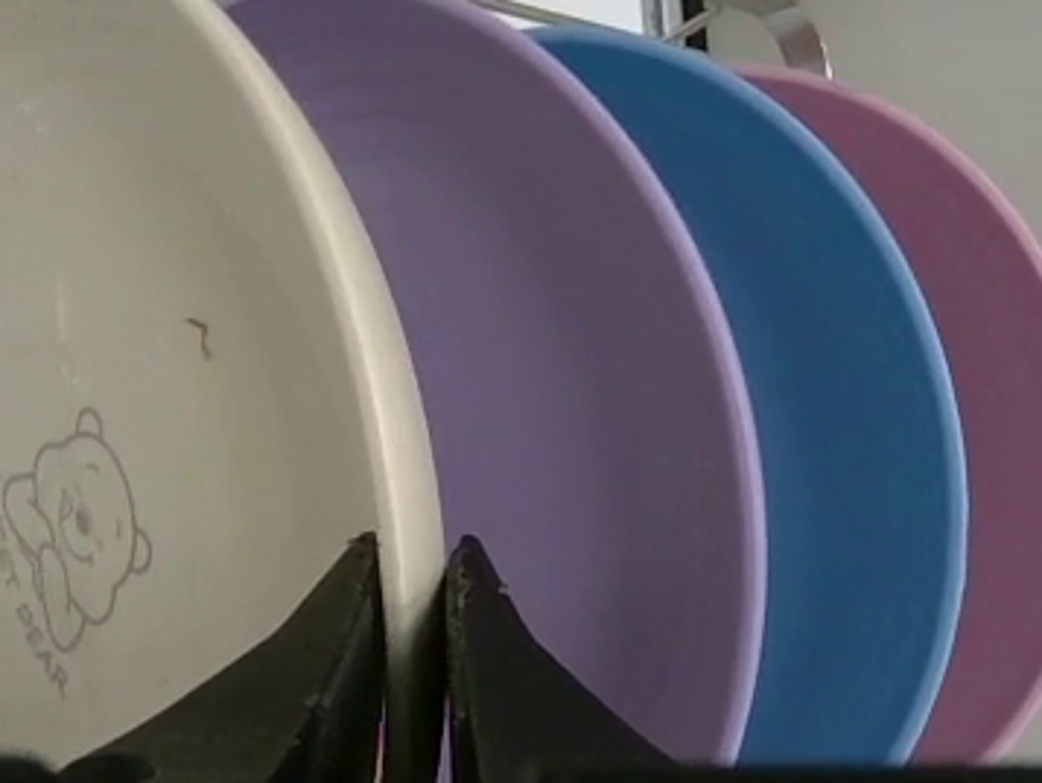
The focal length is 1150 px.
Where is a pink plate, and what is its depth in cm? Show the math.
Location: (985, 276)
Edge pixels: (885, 106), (1038, 706)
Span in pixels = √((1038 - 885)² + (706 - 106)²) = 619 px
True span ≈ 13.2 cm
Distance = focal length · true span / span in pixels = 1150 · 13.2 / 619 = 24.5 cm
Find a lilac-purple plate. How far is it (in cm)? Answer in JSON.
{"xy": [576, 369], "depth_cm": 18.8}
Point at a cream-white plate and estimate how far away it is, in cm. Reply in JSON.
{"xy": [27, 170], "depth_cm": 18.6}
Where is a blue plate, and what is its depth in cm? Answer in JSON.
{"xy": [830, 319], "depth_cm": 21.6}
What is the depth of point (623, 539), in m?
0.183
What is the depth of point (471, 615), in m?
0.114
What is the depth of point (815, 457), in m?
0.225
